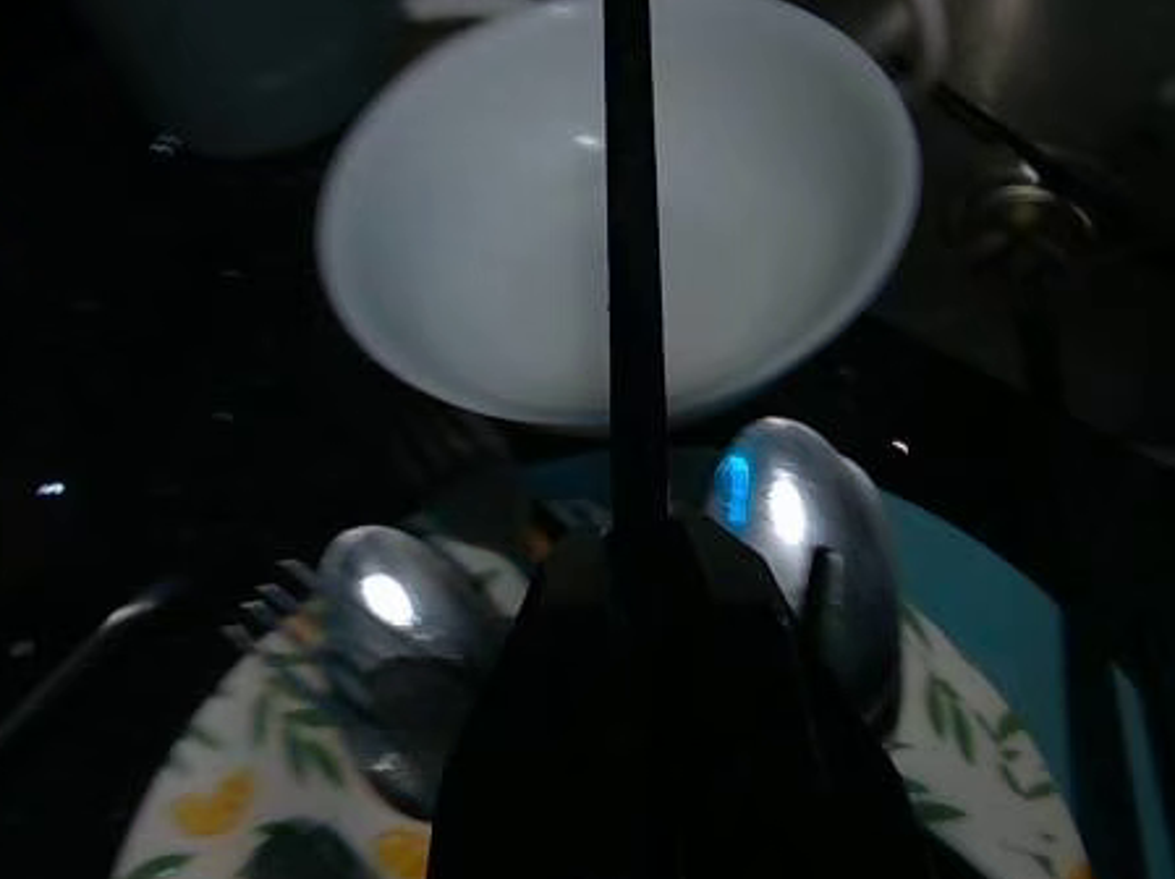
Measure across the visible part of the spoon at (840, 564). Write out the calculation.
Actual size ≈ 5.3 cm
Opposite edges: (740, 434), (899, 642)
Size in the image = √((899 - 740)² + (642 - 434)²) = 262 px
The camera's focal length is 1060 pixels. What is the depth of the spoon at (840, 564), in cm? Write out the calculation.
Distance from the camera = focal length × actual size / size in the image = 1060 × 5.3 / 262 = 21.4 cm
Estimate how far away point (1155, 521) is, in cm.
24.9
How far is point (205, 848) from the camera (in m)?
0.221
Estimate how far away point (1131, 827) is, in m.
0.198
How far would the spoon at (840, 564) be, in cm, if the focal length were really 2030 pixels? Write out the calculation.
Distance from the camera = focal length × actual size / size in the image = 2030 × 5.3 / 262 = 41.1 cm
